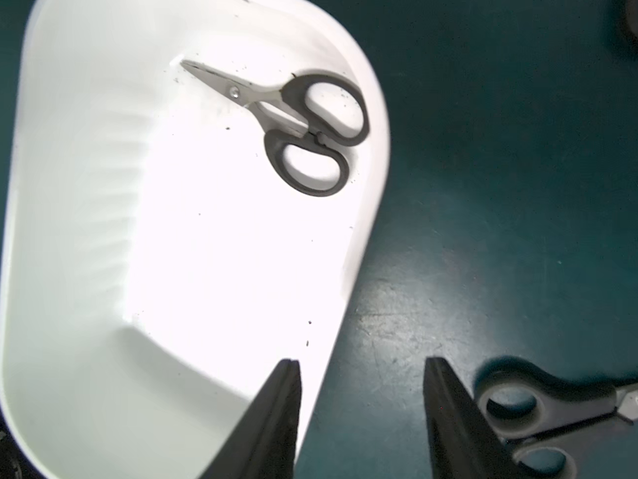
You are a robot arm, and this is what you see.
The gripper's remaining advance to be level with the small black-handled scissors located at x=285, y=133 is 11.5 centimetres.
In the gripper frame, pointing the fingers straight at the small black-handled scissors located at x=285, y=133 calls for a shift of 3.8 centimetres to the left and 3.6 centimetres up.
